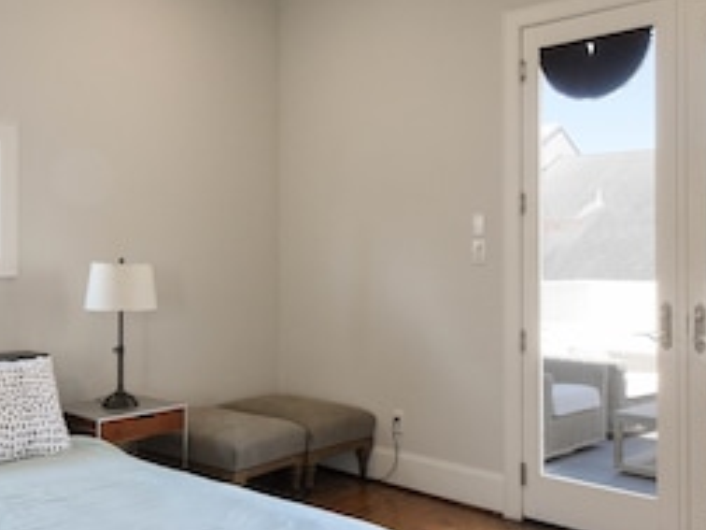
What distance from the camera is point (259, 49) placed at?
16.7ft

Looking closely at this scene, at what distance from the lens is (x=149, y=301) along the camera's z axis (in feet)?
13.0

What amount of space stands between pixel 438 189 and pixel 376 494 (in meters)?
1.71

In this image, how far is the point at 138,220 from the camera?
4.40 metres

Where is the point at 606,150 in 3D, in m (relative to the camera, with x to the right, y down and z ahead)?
(1.15, -0.53, 3.89)

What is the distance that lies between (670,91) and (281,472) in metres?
2.85

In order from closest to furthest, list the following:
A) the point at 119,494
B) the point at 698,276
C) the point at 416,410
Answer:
the point at 119,494 → the point at 698,276 → the point at 416,410

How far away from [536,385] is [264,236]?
6.39ft

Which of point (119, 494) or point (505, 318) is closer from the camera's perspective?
point (119, 494)

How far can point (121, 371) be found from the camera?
4.02 meters

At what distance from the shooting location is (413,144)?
4558mm

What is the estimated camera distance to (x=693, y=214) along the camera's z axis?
3.62 m

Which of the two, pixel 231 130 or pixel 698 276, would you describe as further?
pixel 231 130

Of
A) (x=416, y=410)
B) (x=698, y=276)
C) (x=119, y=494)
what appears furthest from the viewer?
(x=416, y=410)

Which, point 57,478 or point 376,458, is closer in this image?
point 57,478

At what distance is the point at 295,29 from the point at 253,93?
500mm

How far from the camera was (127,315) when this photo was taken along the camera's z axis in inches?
172

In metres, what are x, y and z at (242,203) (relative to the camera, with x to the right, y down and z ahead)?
(-0.71, -0.39, 4.99)

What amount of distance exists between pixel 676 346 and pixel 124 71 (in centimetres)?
305

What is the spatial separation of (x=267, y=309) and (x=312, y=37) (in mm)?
1728

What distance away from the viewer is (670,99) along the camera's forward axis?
3694mm

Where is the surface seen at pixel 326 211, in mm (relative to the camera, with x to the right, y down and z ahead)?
(-184, -329, 4966)

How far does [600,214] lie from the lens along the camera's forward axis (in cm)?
390
